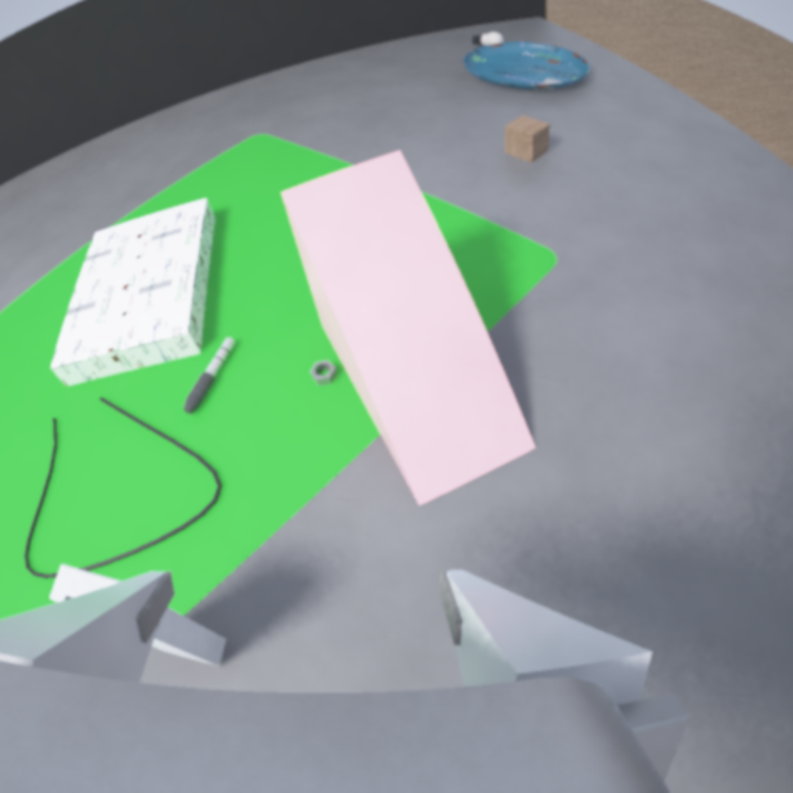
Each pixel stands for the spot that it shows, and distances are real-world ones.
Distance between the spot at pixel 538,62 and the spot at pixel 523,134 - 0.237 m
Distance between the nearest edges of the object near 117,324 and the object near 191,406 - 0.016 m
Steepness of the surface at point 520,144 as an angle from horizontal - 90°
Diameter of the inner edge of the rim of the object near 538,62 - 0.142 m
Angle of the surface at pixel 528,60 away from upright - 89°
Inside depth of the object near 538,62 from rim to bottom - 0.011 m
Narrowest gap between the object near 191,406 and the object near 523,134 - 0.283 m
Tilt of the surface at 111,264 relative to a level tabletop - 0°
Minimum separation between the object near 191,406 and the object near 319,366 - 0.059 m
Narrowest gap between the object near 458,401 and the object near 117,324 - 0.082 m
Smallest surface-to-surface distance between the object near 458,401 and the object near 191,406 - 0.056 m
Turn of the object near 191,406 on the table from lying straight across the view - 71°
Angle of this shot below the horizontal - 54°
